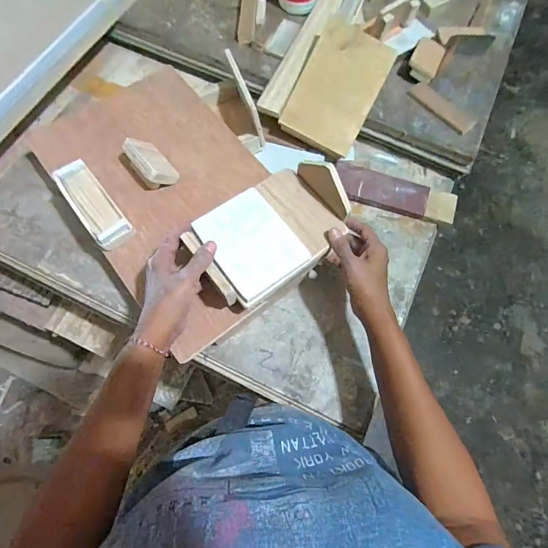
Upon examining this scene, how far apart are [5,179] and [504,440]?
1583 millimetres

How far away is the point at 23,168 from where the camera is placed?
55.5 cm

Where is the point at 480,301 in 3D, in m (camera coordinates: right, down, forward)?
(0.834, 0.111, 1.430)

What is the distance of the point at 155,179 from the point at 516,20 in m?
0.767

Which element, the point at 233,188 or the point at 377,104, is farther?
the point at 377,104

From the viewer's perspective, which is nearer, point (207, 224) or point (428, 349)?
point (207, 224)

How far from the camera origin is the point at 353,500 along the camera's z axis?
0.768 ft

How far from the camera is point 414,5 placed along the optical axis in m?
0.588

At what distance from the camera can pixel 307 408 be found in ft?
1.524

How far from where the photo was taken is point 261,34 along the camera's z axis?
0.621 metres

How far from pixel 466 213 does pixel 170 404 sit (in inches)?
56.60

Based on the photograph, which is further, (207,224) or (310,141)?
(310,141)

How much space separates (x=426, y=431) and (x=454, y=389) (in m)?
1.117

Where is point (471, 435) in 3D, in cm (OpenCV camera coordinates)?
(69.8, 57.2, 125.0)

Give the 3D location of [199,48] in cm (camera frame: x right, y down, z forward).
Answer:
(-13.4, -40.5, 63.5)

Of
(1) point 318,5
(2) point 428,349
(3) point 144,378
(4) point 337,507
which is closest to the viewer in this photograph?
(4) point 337,507

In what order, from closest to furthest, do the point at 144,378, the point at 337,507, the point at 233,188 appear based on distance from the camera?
the point at 337,507 < the point at 144,378 < the point at 233,188

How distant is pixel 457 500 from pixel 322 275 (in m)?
0.307

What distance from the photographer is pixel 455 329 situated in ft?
4.520

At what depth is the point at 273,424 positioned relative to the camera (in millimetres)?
350

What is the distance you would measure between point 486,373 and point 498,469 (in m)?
0.324

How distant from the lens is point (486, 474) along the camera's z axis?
48.05 inches

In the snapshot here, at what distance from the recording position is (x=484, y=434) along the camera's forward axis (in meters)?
1.245
